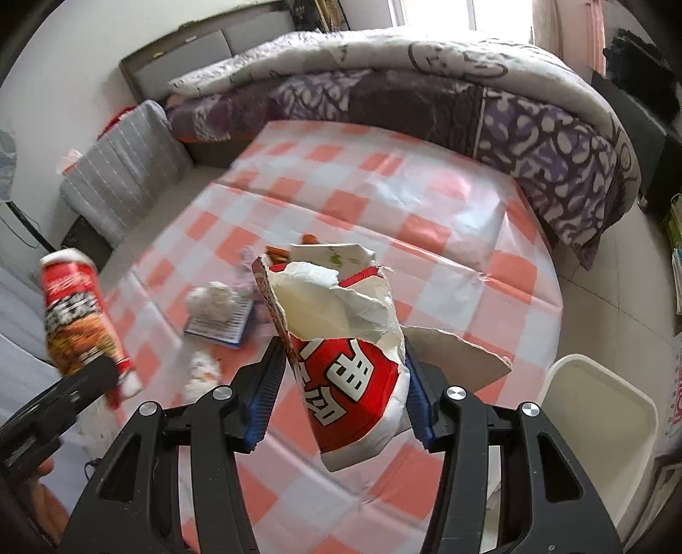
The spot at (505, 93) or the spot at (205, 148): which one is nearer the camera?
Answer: Measured from the camera, the closer of the spot at (505, 93) and the spot at (205, 148) is the spot at (505, 93).
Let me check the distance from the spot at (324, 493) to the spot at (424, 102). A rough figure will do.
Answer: A straight line from the spot at (324, 493) to the spot at (424, 102) would be 58 cm long.
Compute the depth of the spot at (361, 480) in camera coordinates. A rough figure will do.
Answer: The scene depth at the spot at (361, 480) is 17 cm.
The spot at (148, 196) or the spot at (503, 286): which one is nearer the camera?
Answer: Between the spot at (148, 196) and the spot at (503, 286), the one more in the foreground is the spot at (503, 286).
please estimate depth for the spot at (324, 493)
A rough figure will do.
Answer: Seen from the camera, the spot at (324, 493) lies at a depth of 17 cm.
